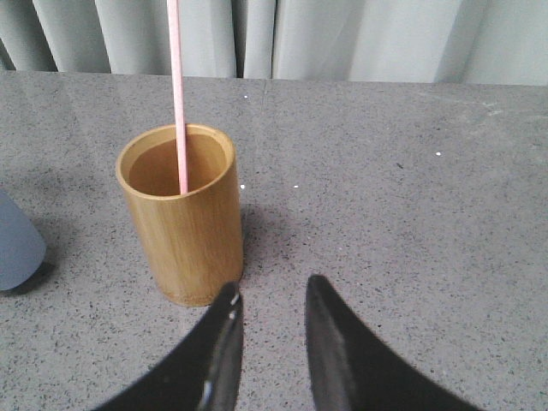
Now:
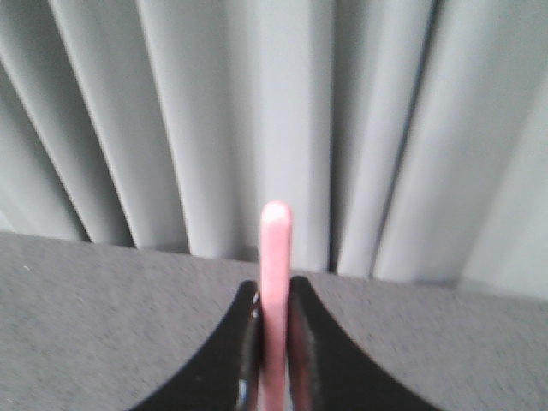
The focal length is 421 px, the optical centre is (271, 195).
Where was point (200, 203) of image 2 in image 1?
[114, 10]
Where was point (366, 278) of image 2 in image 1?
[267, 78]
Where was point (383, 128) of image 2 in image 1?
out of view
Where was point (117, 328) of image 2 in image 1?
[49, 117]
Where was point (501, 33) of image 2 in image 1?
out of view
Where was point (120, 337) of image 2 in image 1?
[52, 121]
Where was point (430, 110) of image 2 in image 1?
out of view
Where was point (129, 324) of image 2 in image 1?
[59, 113]
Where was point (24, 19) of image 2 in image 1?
out of view
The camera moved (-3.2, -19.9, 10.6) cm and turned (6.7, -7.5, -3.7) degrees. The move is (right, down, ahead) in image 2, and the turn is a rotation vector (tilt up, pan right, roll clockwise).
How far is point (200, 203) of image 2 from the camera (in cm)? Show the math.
Same point in image 1: (114, 10)
Lens distortion: small
Without the rotation = (114, 10) rotated by (-6.7, 7.5, 3.7) degrees = (189, 64)
Parallax in y = 64 − 203 = -139 px
Pixels from centre = 64 − 195 = -131 px
Depth = (focal length × move down − pixels from centre × move ahead) / parallax = (421 × (-19.9) − (-131) × 10.6) / (-139) = (-8377.9 − (-1388.6)) / (-139) = -6989.3 / (-139) = 50.3 cm
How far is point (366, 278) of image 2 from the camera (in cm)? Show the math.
Same point in image 1: (267, 78)
Lens distortion: small
Without the rotation = (267, 78) rotated by (-6.7, 7.5, 3.7) degrees = (328, 131)
Parallax in y = 131 − 278 = -147 px
Pixels from centre = 131 − 195 = -64 px
Depth = (focal length × move down − pixels from centre × move ahead) / parallax = (421 × (-19.9) − (-64) × 10.6) / (-147) = (-8377.9 − (-678.4)) / (-147) = -7699.5 / (-147) = 52.4 cm
